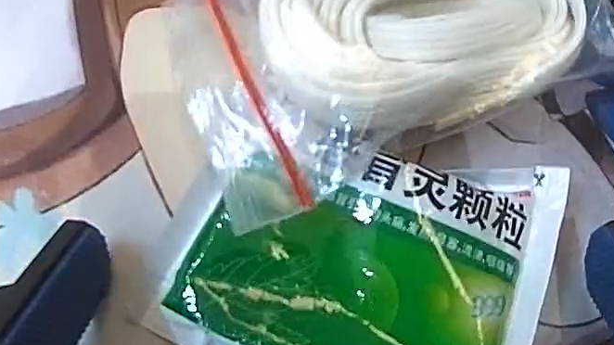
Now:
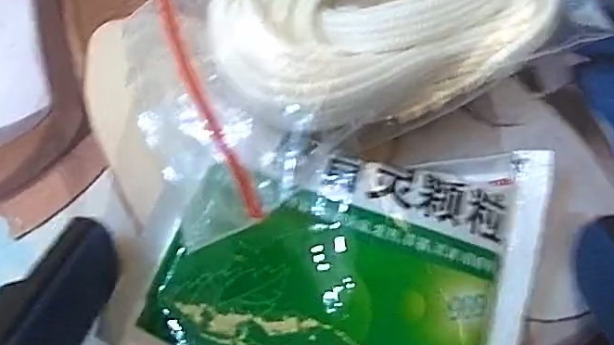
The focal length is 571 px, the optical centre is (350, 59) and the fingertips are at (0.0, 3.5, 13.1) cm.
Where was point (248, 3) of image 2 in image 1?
[298, 2]
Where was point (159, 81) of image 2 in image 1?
[204, 69]
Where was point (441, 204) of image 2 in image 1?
[471, 208]
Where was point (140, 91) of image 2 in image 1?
[185, 77]
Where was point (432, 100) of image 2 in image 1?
[469, 110]
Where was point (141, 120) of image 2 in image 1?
[188, 104]
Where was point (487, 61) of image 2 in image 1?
[520, 79]
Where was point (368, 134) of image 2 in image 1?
[409, 136]
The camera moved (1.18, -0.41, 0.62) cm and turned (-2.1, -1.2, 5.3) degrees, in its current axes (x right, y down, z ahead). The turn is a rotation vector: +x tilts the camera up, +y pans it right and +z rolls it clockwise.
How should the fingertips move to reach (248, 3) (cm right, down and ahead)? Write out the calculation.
Match in image 1: (298, 2)
Lens distortion: small
Corrected for the turn = (298, 2) rotated by (2.1, 1.2, -5.3) degrees = (304, -15)
Disparity in x = 304 - 248 = 56 px
Pixels from centre = 304 - 350 = -46 px
Depth = (focal length × move right - pixels from centre × move ahead) / disparity = (571 × 1.18 - (-46) × 0.62) / 56 = (673.78 - (-28.52)) / 56 = 702.3 / 56 = 12.5 cm
Right of the camera = (x - centre x) × depth / focal length = (248 - 350) × 12.5 / 571 = -2.2 cm
Down from the camera = (y - centre y) × depth / focal length = (3 - 59) × 12.5 / 571 = -1.2 cm
From the fingertips = (right, down, depth) - fingertips = (-2.2, -1.2, 12.5) - (0.0, 3.5, 13.1) = (-2.2, -4.7, -0.6) cm
If I closed now, would that point be between the fingertips? no
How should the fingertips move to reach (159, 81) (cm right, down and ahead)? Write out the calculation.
Match in image 1: (204, 69)
Lens distortion: too large to triangulate
Depth ≈ 13.2 cm
Right of the camera ≈ -4.6 cm
Down from the camera ≈ 0.5 cm
From the fingertips = (right, down, depth) - fingertips = (-4.6, 0.5, 13.2) - (0.0, 3.5, 13.1) = (-4.6, -3.0, 0.1) cm
If I closed now, would that point be between the fingertips? no
